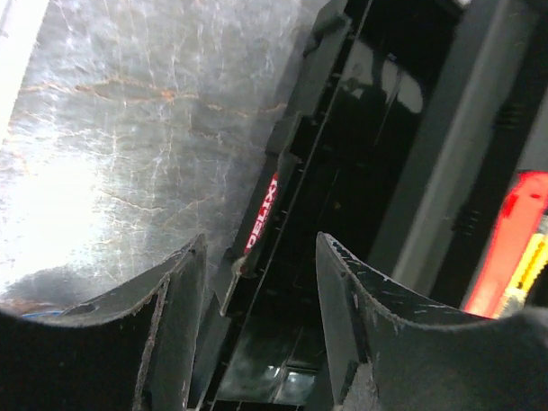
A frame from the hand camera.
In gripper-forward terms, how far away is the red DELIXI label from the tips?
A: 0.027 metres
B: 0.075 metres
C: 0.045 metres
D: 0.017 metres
B: 0.075 metres
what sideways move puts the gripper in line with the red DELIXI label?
0.006 metres right
